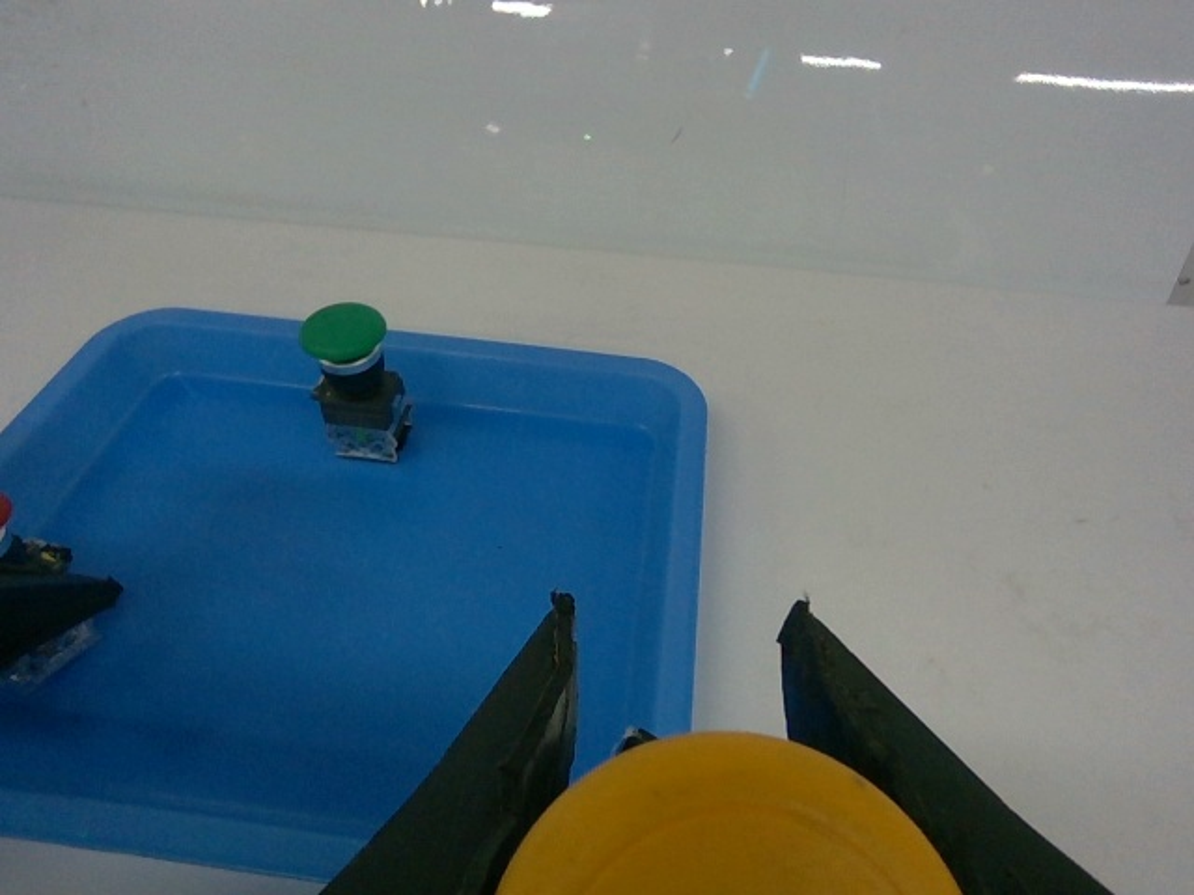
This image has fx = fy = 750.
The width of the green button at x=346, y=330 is 37 millimeters.
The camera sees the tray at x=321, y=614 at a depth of 325 millimeters.
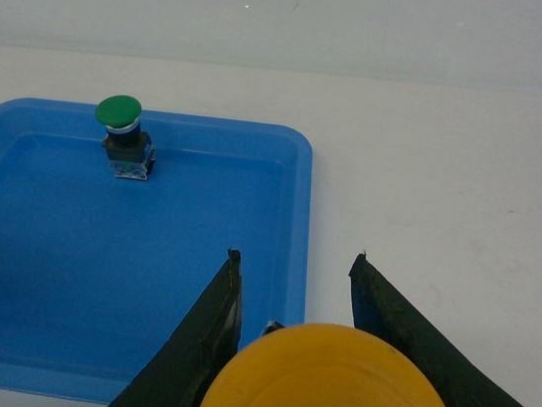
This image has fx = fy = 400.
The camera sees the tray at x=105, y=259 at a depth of 328 millimeters.
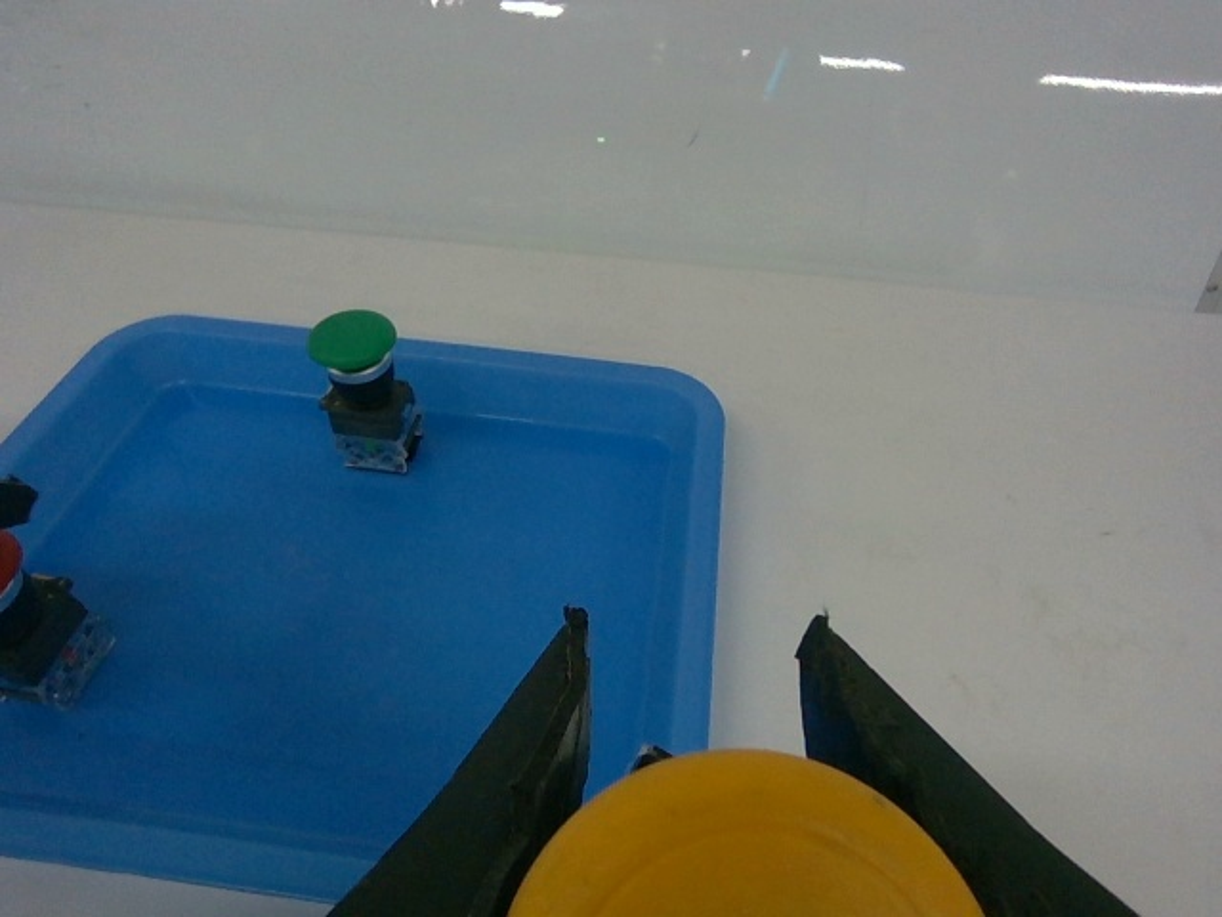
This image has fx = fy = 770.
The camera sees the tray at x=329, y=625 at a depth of 327 millimeters.
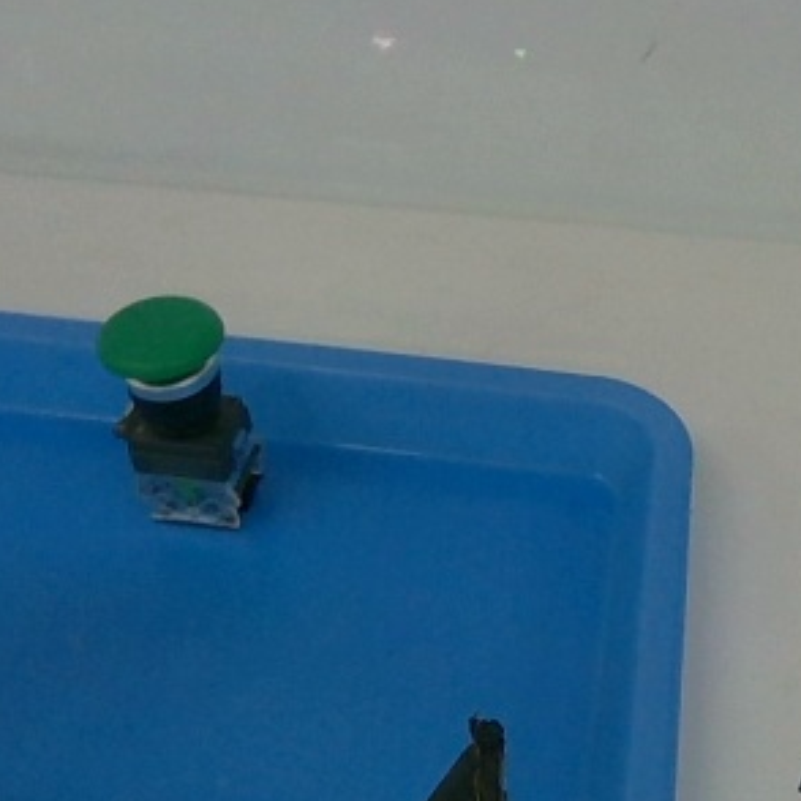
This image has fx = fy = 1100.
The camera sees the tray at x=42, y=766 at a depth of 321 millimeters.
